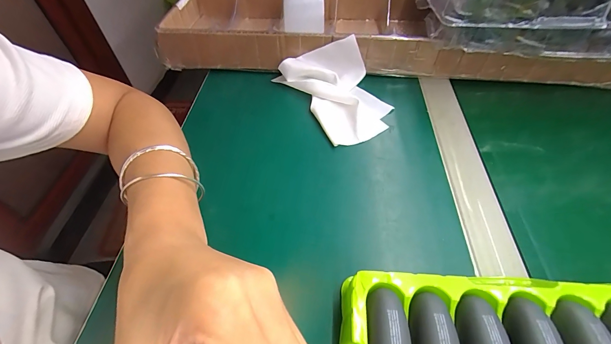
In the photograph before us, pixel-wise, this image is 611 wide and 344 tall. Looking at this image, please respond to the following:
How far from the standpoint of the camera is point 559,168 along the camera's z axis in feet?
1.472

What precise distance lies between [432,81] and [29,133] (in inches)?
16.66

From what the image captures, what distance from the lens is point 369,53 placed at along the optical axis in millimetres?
380

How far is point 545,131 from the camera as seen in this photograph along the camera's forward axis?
0.423 m

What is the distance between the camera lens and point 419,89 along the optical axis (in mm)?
390

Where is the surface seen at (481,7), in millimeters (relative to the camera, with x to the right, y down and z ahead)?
(171, -160, 283)

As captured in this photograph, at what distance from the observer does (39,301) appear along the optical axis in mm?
280

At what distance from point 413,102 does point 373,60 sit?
78 millimetres

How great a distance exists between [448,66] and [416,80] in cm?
4.1

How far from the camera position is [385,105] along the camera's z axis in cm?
35.7

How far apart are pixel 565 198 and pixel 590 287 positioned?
35.7 centimetres

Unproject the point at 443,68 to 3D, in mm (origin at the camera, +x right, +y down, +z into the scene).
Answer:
(177, -132, 373)

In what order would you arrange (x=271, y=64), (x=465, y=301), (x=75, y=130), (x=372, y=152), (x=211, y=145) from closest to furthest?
(x=465, y=301), (x=75, y=130), (x=372, y=152), (x=211, y=145), (x=271, y=64)

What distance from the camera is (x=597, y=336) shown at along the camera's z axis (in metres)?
0.175

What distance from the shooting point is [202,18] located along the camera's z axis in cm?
52.0

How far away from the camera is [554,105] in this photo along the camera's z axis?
39.5cm

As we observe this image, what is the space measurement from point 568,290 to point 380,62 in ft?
0.999

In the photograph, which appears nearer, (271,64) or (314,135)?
(314,135)

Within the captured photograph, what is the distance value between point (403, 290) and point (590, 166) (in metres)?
0.436

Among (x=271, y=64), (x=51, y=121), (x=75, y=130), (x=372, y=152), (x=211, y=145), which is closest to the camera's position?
(x=51, y=121)

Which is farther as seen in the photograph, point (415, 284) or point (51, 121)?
point (51, 121)

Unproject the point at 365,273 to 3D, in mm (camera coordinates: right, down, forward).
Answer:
(43, 71, 205)

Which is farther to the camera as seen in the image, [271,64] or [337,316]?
[271,64]
